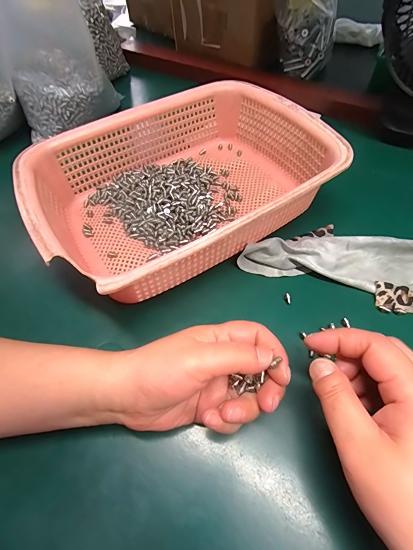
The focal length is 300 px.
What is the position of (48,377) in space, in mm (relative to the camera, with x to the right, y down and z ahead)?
(-103, 67, 198)

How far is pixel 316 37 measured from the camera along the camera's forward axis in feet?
1.544

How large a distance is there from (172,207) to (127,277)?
0.148 m

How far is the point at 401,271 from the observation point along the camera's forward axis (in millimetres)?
298

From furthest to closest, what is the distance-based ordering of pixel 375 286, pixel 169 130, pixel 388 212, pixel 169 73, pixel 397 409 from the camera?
pixel 169 73 → pixel 388 212 → pixel 169 130 → pixel 375 286 → pixel 397 409

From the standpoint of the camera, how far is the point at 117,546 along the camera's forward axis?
0.191m

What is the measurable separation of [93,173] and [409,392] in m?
0.365

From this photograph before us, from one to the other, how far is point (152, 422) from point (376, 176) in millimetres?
493

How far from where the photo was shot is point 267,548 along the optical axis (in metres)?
0.191

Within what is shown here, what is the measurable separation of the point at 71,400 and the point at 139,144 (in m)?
0.298

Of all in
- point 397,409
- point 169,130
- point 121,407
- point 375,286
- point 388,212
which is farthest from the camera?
point 388,212

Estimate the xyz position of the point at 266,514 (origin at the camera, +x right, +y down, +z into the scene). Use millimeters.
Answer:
(40, 157, 200)

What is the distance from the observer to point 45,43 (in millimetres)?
413

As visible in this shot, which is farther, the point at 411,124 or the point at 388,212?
the point at 388,212

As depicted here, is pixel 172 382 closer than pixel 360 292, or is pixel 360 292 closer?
pixel 172 382

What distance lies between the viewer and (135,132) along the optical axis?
358 mm

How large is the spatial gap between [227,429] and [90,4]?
1.903 ft

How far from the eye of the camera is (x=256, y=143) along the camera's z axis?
392mm

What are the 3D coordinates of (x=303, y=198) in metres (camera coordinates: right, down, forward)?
(0.094, -0.074, 0.291)

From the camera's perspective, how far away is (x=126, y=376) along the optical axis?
0.632 ft

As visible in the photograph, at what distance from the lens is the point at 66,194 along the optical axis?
349mm

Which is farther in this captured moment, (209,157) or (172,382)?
(209,157)

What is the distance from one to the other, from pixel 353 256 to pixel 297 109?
6.80 inches
